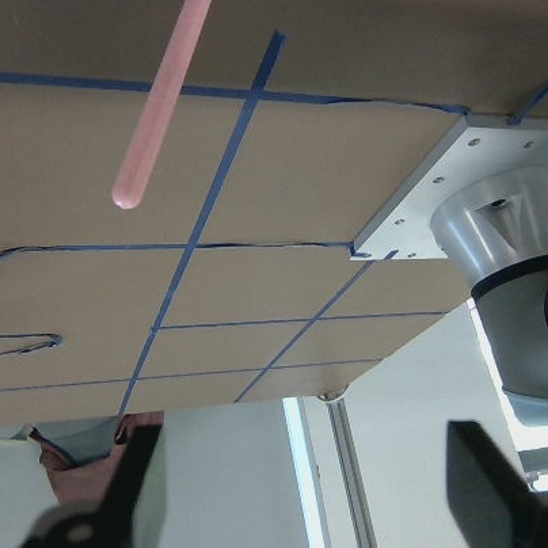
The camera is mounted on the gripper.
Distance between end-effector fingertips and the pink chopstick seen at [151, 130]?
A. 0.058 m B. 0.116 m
B. 0.116 m
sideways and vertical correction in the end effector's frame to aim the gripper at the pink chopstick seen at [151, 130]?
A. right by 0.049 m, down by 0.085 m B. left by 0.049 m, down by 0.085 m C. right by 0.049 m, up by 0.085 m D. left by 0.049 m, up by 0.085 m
D. left by 0.049 m, up by 0.085 m
